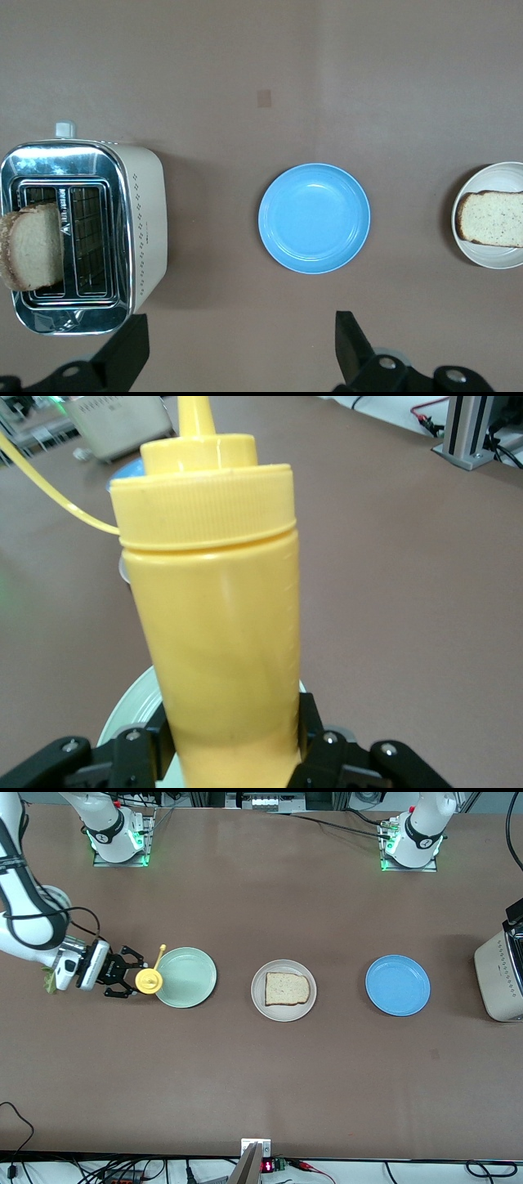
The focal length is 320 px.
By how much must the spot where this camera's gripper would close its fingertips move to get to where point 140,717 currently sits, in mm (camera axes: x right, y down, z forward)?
(-111, 64, 149)

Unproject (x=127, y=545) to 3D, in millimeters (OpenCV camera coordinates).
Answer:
(-36, -13, 83)

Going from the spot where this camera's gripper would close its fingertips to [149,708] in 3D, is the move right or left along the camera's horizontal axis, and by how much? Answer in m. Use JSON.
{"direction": "left", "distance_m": 0.104}

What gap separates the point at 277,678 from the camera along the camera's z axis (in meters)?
0.099

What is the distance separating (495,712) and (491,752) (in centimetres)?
3.1

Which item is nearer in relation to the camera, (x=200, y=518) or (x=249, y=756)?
(x=200, y=518)

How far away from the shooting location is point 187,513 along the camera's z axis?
0.074 meters

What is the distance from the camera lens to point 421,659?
286 millimetres

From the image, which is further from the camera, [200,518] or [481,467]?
[481,467]

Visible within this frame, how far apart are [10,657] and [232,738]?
49.1 cm

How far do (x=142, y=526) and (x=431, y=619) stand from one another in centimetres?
30.7

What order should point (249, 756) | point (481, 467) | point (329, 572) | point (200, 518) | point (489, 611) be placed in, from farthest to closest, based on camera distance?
point (481, 467)
point (329, 572)
point (489, 611)
point (249, 756)
point (200, 518)

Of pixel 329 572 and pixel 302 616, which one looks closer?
pixel 302 616

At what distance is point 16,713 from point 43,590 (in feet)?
0.793

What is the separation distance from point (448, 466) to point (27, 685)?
25.97 inches

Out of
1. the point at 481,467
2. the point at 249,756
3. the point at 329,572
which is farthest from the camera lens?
the point at 481,467

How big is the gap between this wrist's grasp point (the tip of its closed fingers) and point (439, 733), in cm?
17.5

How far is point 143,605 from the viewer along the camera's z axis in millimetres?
89

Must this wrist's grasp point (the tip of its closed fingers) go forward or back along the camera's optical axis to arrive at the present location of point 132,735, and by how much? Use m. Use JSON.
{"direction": "back", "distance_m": 0.049}

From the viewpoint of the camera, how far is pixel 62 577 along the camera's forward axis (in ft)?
1.829

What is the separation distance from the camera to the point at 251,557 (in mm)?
80

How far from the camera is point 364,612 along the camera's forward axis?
337 millimetres

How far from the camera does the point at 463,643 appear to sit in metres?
0.286

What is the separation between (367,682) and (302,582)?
0.493 ft

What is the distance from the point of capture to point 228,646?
8.7 centimetres

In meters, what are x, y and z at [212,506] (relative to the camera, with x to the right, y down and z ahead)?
(-0.012, -0.020, 0.074)

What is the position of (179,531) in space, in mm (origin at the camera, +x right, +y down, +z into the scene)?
(-20, -15, 76)
